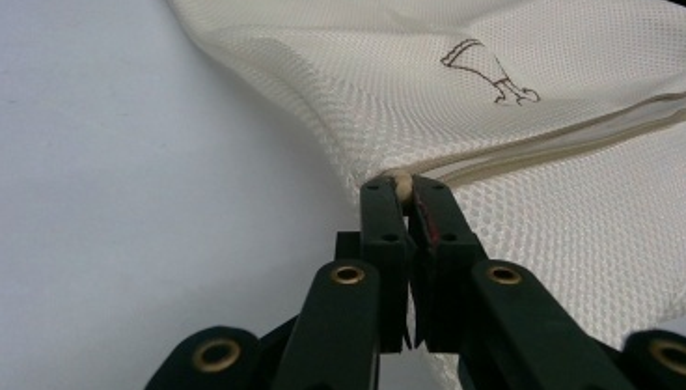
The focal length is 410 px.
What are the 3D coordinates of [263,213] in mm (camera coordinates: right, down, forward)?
(-40, 9, 209)

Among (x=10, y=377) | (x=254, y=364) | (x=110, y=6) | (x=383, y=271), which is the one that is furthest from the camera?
(x=110, y=6)

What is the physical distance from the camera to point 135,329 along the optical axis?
164 millimetres

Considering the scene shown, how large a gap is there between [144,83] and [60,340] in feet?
0.503

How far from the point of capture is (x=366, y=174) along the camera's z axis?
14.5 cm

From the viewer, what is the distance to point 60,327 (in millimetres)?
159

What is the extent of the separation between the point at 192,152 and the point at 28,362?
0.115 meters

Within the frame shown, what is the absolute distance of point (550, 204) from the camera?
6.90 inches

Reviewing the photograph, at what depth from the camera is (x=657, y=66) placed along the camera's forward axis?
12.20 inches

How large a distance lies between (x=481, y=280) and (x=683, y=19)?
0.385m

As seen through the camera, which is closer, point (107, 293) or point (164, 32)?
point (107, 293)

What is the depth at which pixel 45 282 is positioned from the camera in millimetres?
168

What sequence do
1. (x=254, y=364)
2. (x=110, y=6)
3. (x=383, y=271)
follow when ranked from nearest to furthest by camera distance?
(x=254, y=364) < (x=383, y=271) < (x=110, y=6)

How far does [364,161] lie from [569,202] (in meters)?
0.101

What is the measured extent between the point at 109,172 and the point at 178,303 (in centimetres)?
8.0

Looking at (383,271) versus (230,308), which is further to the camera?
(230,308)

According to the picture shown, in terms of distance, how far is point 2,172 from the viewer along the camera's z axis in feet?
0.638

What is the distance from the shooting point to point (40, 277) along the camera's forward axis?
0.169 meters

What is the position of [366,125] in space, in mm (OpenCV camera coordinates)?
(10, -28, 166)

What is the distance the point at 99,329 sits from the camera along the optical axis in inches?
6.36

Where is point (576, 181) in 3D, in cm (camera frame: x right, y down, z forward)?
(11.2, -0.6, 18.8)

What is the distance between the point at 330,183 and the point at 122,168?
0.107 m

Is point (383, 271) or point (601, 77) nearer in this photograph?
point (383, 271)
